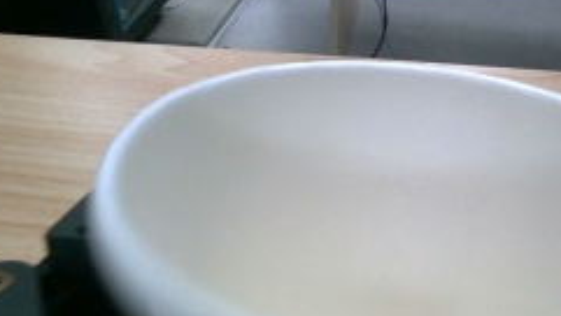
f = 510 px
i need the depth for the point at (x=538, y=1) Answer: 197.1 centimeters.
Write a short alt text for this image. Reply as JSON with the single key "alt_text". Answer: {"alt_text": "Close-up of a white bowl-like container above a light wooden tabletop"}
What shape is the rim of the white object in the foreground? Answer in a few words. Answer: Rounded and curved
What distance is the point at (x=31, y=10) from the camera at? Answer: 129.1 centimeters.
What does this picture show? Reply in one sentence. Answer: A large, smooth white bowl-like container fills much of a close-up view over a light wood-grain table, with a dark gripper part at the lower left and a grey floor behind.
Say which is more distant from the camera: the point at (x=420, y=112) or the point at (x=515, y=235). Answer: The point at (x=420, y=112).
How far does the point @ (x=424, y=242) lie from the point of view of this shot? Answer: 10.9 centimeters.
